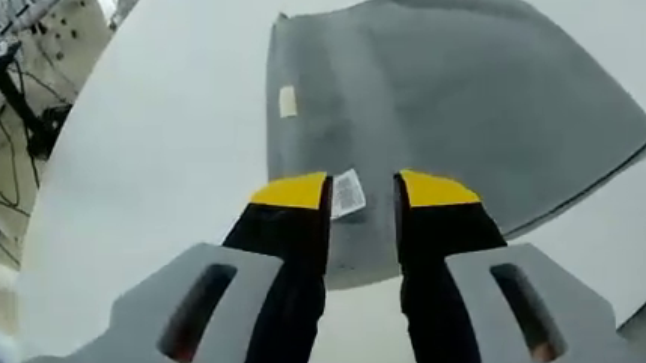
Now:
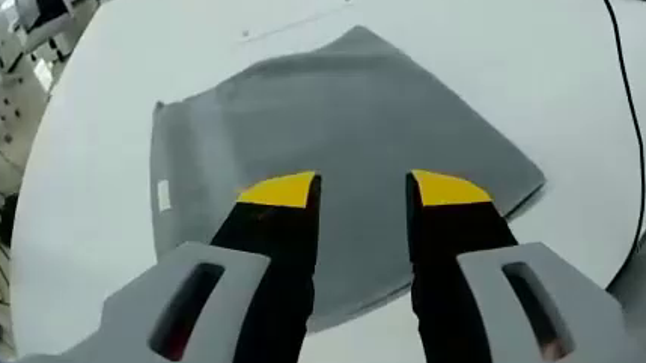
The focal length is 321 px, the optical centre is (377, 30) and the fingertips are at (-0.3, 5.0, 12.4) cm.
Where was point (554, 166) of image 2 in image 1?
out of view
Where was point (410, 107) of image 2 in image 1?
[546, 54]
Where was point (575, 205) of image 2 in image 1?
out of view
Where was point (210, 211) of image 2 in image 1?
[342, 123]
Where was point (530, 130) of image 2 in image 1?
[645, 92]
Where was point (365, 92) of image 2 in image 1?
[502, 35]
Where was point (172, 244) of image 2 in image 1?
[291, 154]
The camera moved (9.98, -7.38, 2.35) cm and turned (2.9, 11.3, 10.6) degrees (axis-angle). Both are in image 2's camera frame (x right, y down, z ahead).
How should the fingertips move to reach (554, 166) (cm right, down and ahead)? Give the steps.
In image 1: out of view, so can't triangulate
Depth by eye ~ 26.6 cm
Right of the camera ~ 17.8 cm
Down from the camera ~ 13.8 cm
From the fingertips = (right, down, depth) - fingertips = (17.8, 13.8, 26.6) - (-0.3, 5.0, 12.4) = (18.1, 8.8, 14.2) cm
Between the fingers? no
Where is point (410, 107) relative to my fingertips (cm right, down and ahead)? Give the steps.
In image 1: (546, 54)
Lens distortion: too large to triangulate
Depth by eye ~ 36.3 cm
Right of the camera ~ 3.8 cm
Down from the camera ~ 9.0 cm
From the fingertips = (right, down, depth) - fingertips = (3.8, 9.0, 36.3) - (-0.3, 5.0, 12.4) = (4.1, 4.0, 23.9) cm
Between the fingers? no
